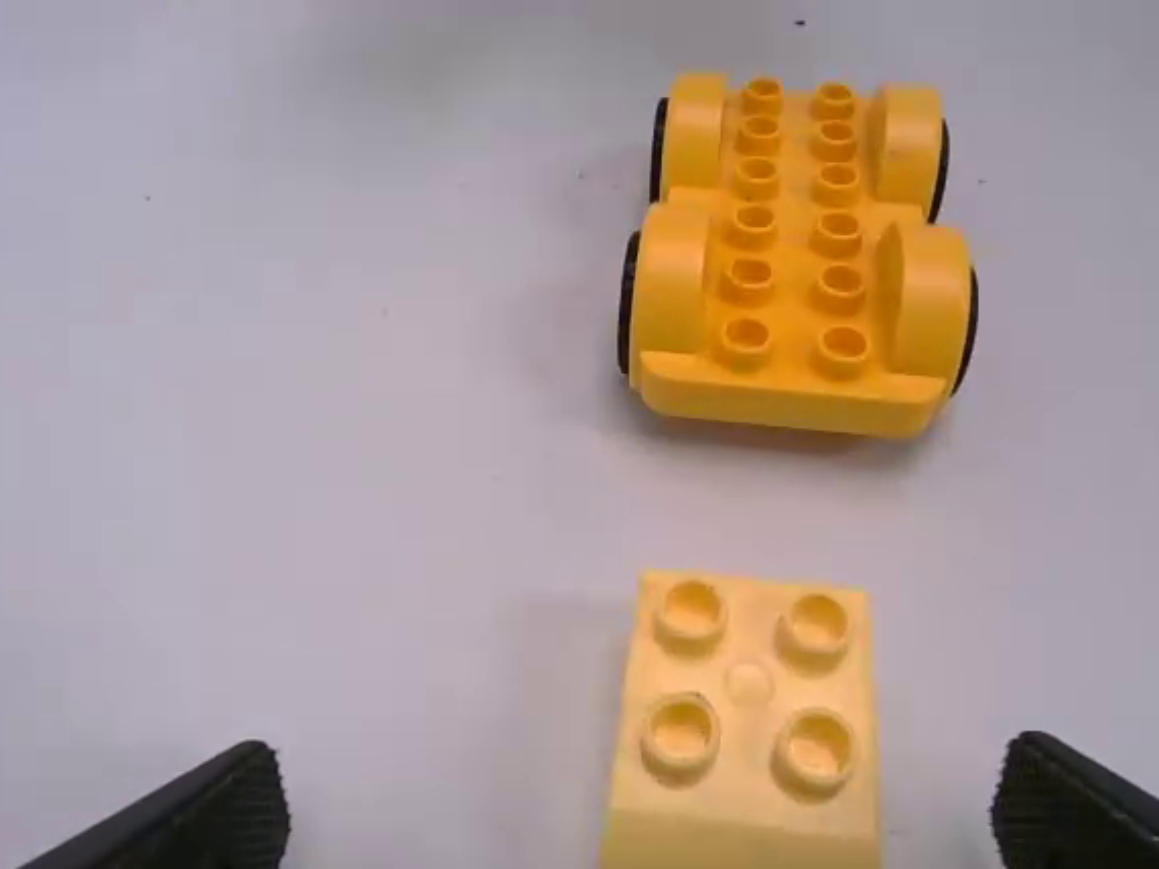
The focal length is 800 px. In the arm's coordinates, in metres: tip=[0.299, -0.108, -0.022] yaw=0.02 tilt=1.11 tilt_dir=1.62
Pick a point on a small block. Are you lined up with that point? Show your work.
Small block: at (745, 811)
Going straight down, the gripper lands at: (642, 782)
Error right in the image ~ 0.013 m
Error up in the image ~ -0.003 m
Image right, in the arm's axes = (cos(yaw), sin(yaw)) = (cos(0.02), sin(0.02)) = (1.000, 0.020)
Image up, in the arm's axes = (-sin(yaw), cos(yaw)) = (-0.020, 1.000)
Move = error right * image right + error up * image up = 0.013 * (1.000, 0.020) + (-0.003) * (-0.020, 1.000) = (0.013, -0.003) m
Goal = tip + move = (0.299, -0.108) + (0.013, -0.003) = (0.312, -0.111) m
Distance to move = sqrt(0.013**2 + (-0.003)**2) = 0.013 m
Lined up (within 0.02 m)? 0.013 < 0.02, so yes
